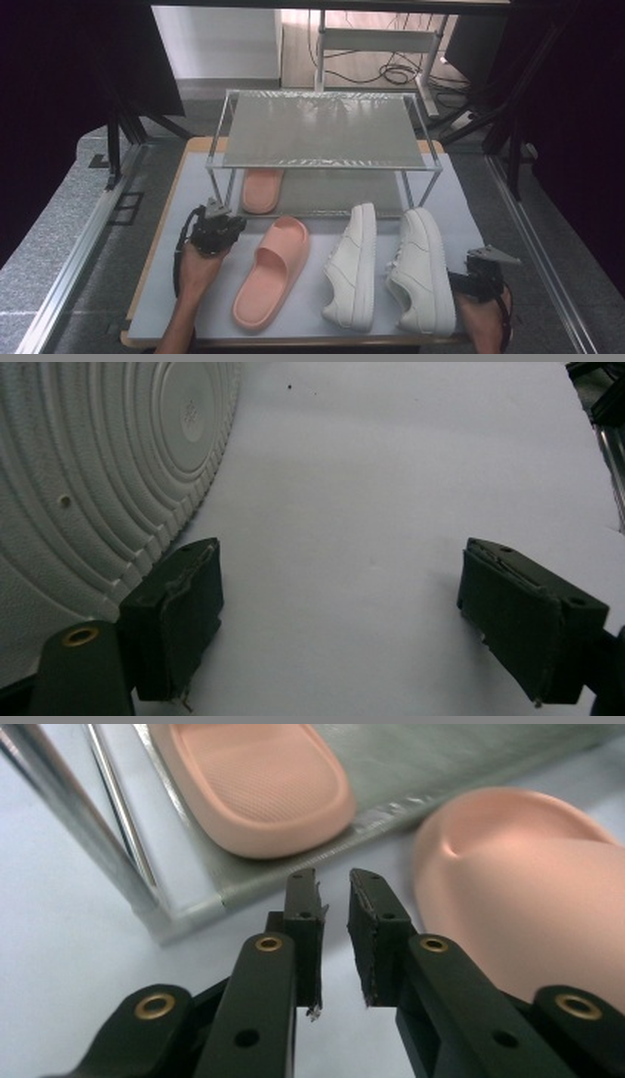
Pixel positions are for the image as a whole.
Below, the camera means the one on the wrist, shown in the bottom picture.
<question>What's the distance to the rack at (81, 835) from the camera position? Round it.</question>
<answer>I'd say 9 cm.</answer>
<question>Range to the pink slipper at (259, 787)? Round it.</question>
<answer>It's about 16 cm away.</answer>
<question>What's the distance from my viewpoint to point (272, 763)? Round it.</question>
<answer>About 17 cm from the camera.</answer>
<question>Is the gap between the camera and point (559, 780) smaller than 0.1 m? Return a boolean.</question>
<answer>False</answer>
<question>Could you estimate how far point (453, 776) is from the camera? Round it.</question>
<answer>Approximately 22 cm.</answer>
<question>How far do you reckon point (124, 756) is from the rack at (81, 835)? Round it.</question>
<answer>I get 17 cm.</answer>
